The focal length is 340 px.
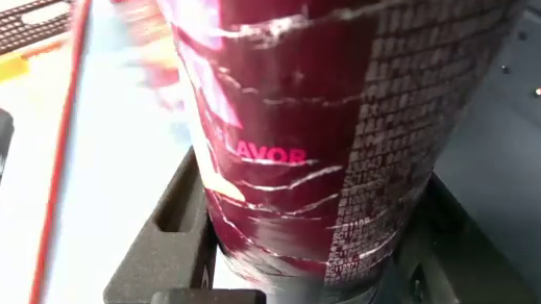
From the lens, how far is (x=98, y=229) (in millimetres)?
187

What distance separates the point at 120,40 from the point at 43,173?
158 mm

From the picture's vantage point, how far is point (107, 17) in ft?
1.153

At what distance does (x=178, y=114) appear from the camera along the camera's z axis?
247 millimetres

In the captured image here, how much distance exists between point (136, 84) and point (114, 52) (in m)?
0.059

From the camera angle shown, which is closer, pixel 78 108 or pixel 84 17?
pixel 78 108

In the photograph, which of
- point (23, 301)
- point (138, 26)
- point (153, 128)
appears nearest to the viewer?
point (23, 301)

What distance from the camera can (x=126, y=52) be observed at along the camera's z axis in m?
0.305

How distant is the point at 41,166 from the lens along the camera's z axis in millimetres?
220

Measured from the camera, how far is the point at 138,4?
0.366 m

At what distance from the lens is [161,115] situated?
0.248 meters

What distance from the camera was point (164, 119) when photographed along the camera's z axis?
24.4 centimetres

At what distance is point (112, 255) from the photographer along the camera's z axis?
177 millimetres

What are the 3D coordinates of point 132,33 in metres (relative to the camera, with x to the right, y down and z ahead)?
(-0.132, -0.113, 0.326)

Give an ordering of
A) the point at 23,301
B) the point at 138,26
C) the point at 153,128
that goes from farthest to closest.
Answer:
the point at 138,26
the point at 153,128
the point at 23,301

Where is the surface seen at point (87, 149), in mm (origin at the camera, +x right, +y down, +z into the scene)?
(-121, -2, 227)

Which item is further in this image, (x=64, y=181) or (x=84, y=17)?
(x=84, y=17)

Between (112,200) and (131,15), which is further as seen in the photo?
(131,15)

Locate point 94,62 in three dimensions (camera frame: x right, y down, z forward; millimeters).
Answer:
(-153, -77, 296)

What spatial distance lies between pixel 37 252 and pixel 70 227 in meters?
0.018

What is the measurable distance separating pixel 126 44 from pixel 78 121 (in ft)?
0.336

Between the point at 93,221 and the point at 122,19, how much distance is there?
239 millimetres

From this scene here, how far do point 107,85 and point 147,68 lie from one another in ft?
0.114
